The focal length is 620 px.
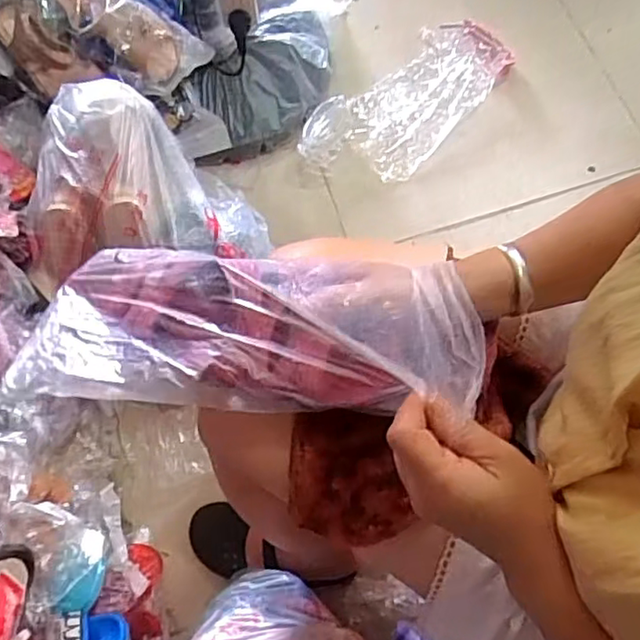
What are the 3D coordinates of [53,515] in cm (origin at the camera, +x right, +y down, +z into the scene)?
(-29.0, 21.3, 67.5)

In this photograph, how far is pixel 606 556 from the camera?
300 mm

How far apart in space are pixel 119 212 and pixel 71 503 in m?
0.380

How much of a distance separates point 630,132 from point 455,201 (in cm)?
38.0

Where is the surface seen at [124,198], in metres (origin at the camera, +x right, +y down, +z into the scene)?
(-0.266, -0.165, 0.840)

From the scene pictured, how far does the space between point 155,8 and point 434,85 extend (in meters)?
0.525

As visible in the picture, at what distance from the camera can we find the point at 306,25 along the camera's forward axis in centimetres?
118.5

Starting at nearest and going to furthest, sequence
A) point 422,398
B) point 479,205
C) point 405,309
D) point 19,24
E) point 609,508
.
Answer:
point 609,508 → point 422,398 → point 405,309 → point 19,24 → point 479,205

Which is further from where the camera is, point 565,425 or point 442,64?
point 442,64

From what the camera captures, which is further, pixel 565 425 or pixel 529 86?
pixel 529 86

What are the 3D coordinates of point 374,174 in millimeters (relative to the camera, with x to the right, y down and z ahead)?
(100, -266, 1127)

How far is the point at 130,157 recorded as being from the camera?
0.868 meters

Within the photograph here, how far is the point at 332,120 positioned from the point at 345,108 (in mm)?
36

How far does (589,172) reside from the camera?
1149 millimetres

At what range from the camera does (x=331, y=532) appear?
49.8 centimetres

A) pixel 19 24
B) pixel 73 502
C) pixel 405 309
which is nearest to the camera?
pixel 405 309

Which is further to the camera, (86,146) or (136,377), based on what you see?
(86,146)

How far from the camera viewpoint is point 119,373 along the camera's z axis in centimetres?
45.9

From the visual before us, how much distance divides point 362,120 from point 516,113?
30.8cm

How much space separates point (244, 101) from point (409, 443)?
92.2 centimetres

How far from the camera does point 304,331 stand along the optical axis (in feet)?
1.371

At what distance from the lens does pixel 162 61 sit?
1.005 metres

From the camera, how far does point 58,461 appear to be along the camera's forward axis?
85.4 centimetres
